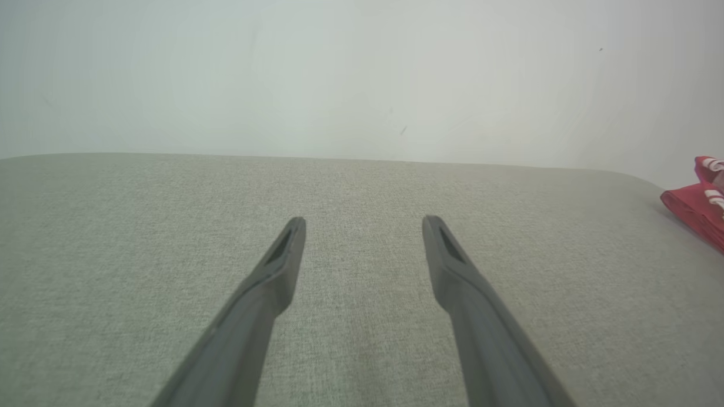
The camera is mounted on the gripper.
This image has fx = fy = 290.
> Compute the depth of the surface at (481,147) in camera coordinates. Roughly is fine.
0.62 metres
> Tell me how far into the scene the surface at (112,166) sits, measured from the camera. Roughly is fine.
0.30 metres
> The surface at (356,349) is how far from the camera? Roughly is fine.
0.15 metres
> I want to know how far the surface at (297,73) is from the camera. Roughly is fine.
0.48 metres
